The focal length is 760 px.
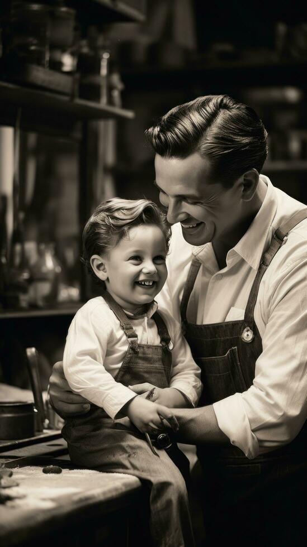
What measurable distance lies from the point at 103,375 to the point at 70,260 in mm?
1778

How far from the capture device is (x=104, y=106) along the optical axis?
10.0 ft

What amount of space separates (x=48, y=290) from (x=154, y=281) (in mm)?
1259

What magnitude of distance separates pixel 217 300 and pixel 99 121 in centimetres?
285

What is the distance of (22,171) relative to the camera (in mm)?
3541

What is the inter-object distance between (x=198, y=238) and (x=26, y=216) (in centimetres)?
170

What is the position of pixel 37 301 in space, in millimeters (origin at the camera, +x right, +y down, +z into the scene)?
(-451, 109, 2943)

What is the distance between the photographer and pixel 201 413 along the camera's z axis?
173 cm

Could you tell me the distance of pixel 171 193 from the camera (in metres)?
1.79

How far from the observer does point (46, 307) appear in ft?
9.41

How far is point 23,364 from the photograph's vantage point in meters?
2.88

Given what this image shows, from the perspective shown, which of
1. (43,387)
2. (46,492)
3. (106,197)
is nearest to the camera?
(46,492)

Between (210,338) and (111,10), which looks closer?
(210,338)

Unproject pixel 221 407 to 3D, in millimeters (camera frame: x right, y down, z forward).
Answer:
(153, 304, 1717)

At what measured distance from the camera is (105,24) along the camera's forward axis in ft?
10.8

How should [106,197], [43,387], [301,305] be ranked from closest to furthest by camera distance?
1. [301,305]
2. [43,387]
3. [106,197]

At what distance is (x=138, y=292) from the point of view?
5.93 ft

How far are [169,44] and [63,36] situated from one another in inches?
83.0

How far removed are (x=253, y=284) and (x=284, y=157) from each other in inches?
121

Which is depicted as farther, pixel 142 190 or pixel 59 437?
pixel 142 190

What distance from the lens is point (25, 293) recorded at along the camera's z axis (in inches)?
109

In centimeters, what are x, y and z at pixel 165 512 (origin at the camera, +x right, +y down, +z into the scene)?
(2, 50, 159)

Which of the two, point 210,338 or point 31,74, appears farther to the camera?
point 31,74
